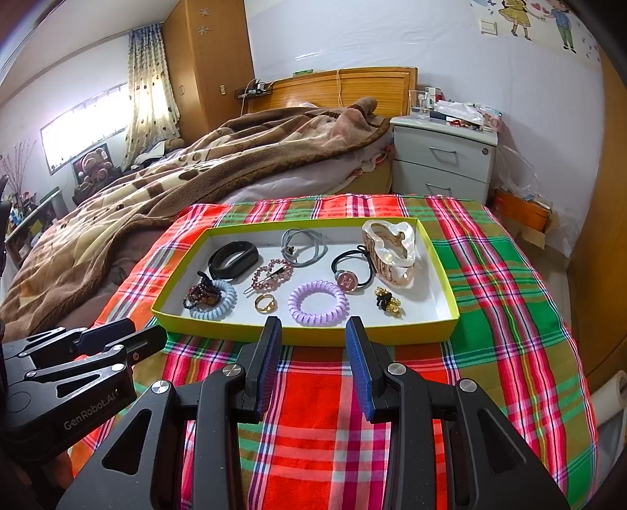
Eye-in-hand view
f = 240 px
**Question:** How far off is the yellow-green tray at [314, 337] from whoever took this picture?
**Answer:** Maybe 180 mm.

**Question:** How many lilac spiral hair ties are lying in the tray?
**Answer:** Just one

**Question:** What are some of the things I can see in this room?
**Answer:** There is a bed with a brown blanket, a bedside cabinet, a wooden wardrobe, a patterned curtain, and a checked cloth with a tray of hair ties and trinkets on it.

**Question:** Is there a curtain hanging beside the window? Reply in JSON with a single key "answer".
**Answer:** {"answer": "yes"}

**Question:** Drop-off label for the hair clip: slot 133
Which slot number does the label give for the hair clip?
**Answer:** The label gives slot 133 for the hair clip.

